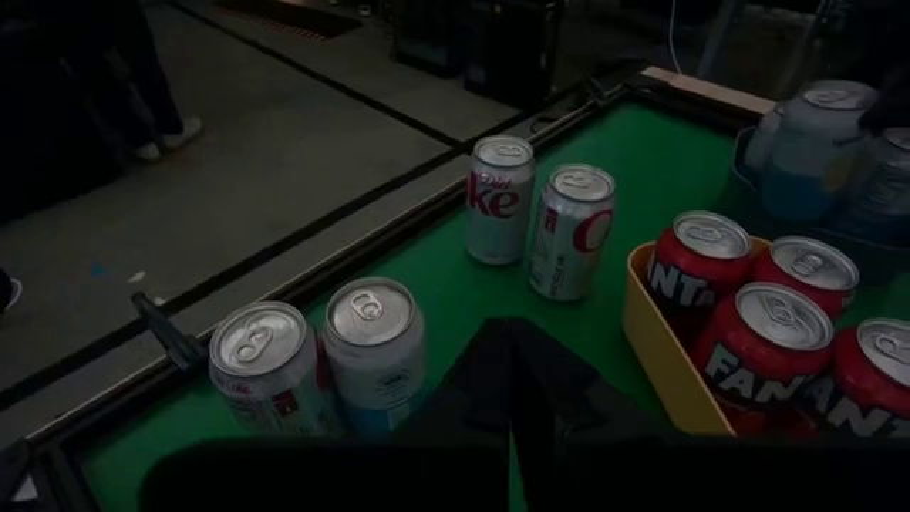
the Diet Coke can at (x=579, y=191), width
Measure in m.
about 0.061m
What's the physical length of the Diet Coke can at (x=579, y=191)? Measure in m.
about 0.129m
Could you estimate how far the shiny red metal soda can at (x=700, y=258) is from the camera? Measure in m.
about 0.328m
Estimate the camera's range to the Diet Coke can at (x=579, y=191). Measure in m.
about 0.385m
